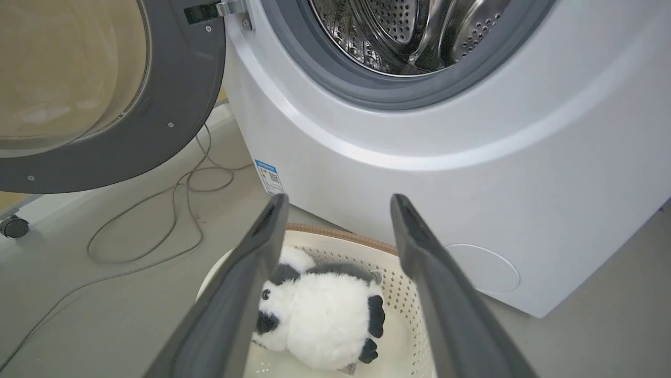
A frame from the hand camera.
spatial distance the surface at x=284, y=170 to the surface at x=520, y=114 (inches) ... 16.2
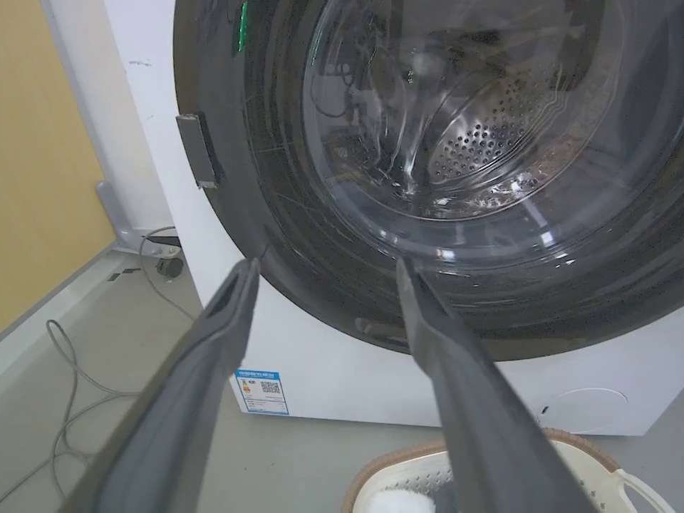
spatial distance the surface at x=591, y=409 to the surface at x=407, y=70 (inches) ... 19.1
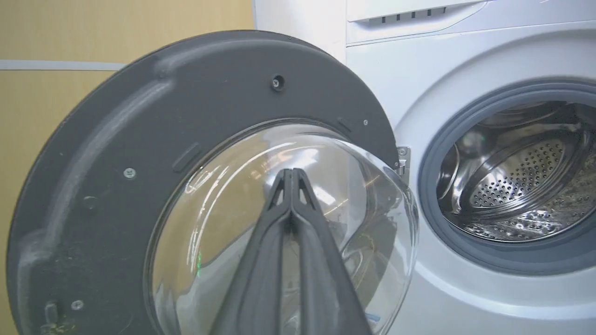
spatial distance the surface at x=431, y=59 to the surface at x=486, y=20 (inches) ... 3.4
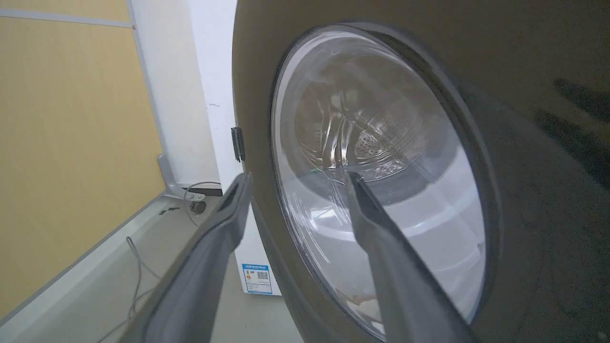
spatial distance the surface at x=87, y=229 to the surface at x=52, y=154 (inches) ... 10.7
